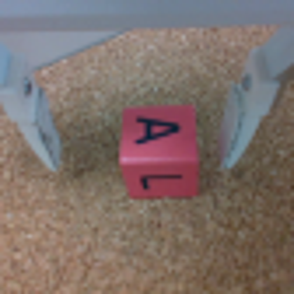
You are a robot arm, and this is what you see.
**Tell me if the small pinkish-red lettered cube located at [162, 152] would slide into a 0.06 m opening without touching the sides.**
Yep.

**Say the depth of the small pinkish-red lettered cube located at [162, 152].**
16.7 cm.

